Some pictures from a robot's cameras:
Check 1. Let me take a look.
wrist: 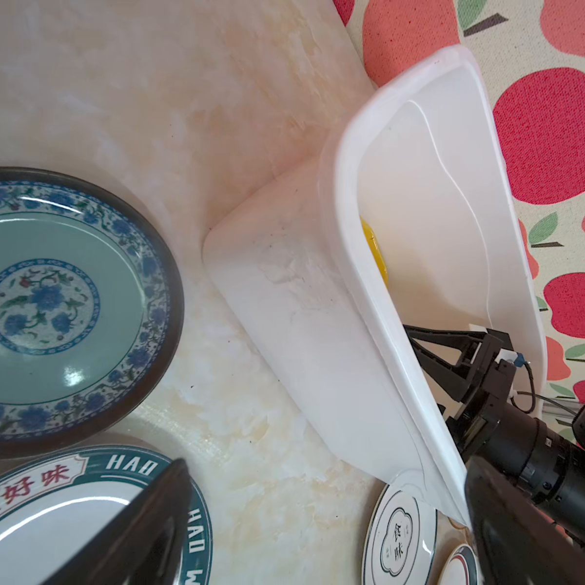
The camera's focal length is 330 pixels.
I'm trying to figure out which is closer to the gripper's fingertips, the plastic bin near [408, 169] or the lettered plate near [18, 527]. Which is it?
the lettered plate
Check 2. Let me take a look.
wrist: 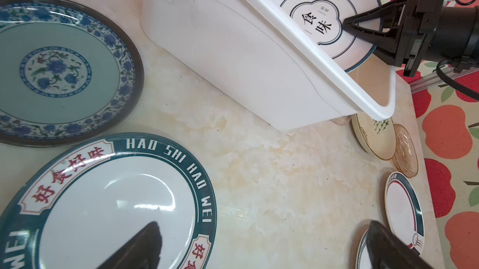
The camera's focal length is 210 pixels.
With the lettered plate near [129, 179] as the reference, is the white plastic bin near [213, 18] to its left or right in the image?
right
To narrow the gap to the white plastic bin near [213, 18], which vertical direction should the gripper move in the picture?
up
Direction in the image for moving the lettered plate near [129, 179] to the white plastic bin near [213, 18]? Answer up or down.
up
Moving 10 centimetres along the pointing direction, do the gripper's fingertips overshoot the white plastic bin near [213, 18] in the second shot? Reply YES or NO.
NO
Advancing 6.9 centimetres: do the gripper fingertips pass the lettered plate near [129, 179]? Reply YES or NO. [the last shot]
NO
